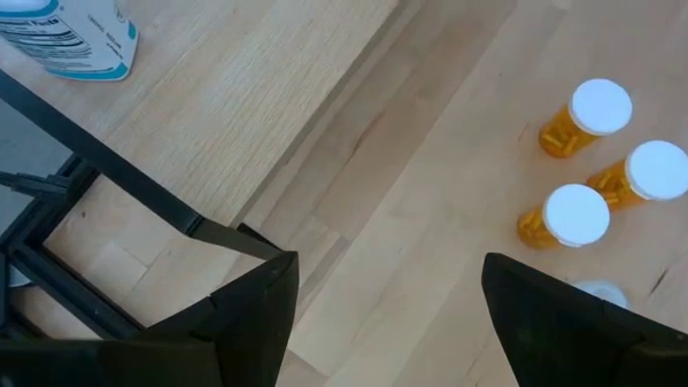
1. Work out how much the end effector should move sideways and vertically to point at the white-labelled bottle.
left by 14.5 centimeters, then up by 7.4 centimeters
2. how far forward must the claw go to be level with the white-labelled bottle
about 9.1 centimeters
